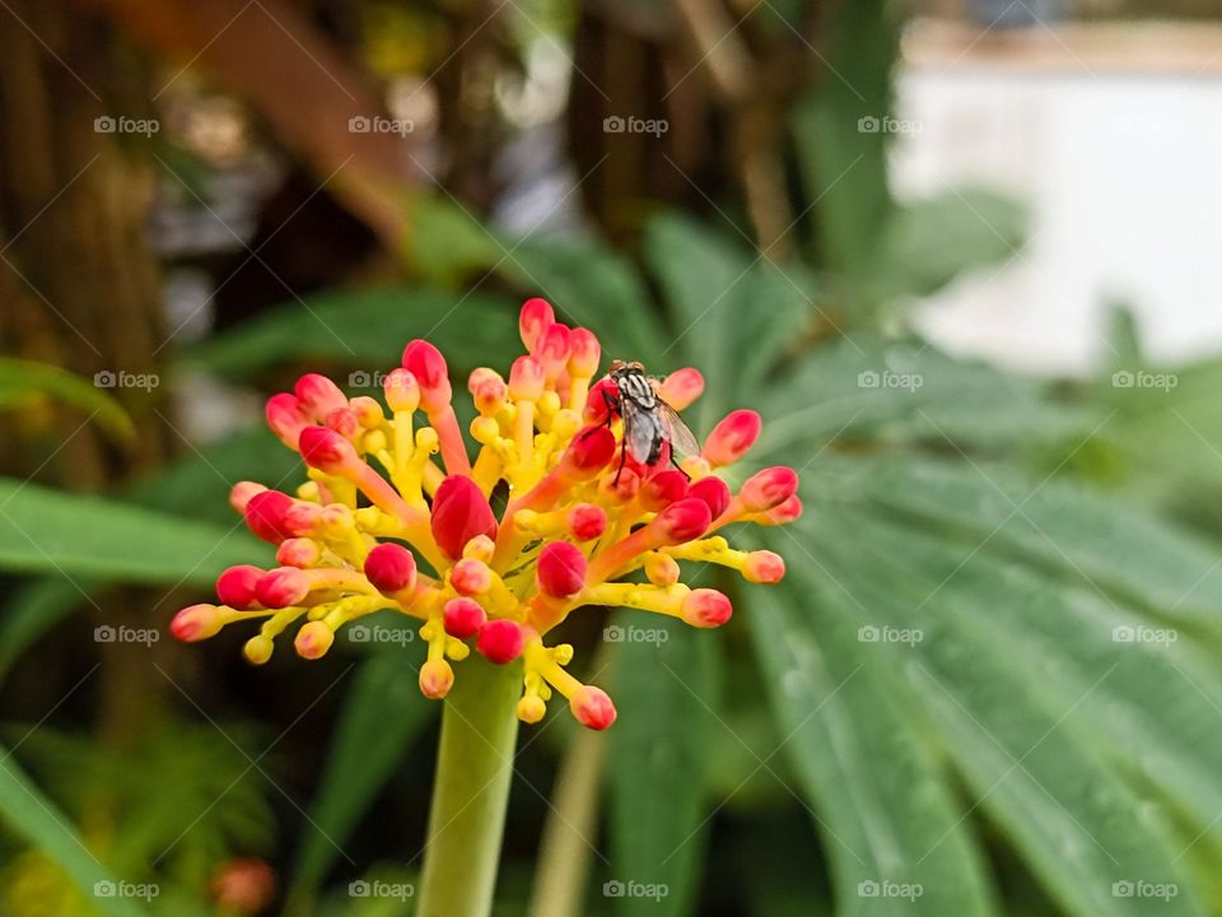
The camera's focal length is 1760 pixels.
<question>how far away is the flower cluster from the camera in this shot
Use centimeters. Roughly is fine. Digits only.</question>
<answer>12</answer>
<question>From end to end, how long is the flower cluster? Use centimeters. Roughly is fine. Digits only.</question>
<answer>5</answer>
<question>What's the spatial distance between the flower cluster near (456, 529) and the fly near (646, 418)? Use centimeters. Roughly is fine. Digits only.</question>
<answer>2</answer>
